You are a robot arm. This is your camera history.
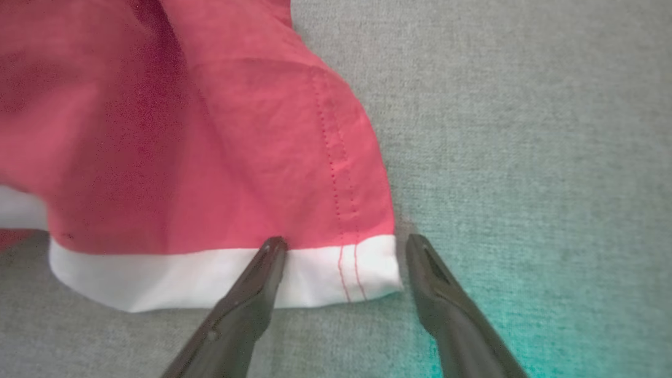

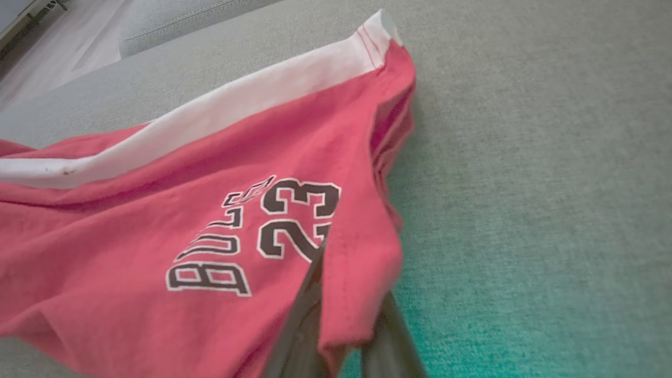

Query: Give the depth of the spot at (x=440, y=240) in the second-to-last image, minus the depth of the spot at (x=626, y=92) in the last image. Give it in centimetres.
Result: -3.3 cm
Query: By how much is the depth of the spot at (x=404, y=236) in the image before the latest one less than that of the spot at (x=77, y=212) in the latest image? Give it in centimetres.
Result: 5.4 cm
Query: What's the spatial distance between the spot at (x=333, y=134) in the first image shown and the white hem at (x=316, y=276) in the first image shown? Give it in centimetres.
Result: 4.6 cm
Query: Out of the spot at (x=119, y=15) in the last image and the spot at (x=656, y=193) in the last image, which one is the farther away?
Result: the spot at (x=119, y=15) in the last image
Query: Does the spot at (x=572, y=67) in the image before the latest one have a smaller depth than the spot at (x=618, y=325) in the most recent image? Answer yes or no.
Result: no
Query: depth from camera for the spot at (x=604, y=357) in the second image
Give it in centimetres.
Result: 8.2 cm
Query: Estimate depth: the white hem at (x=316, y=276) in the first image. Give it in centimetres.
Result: 9.2 cm
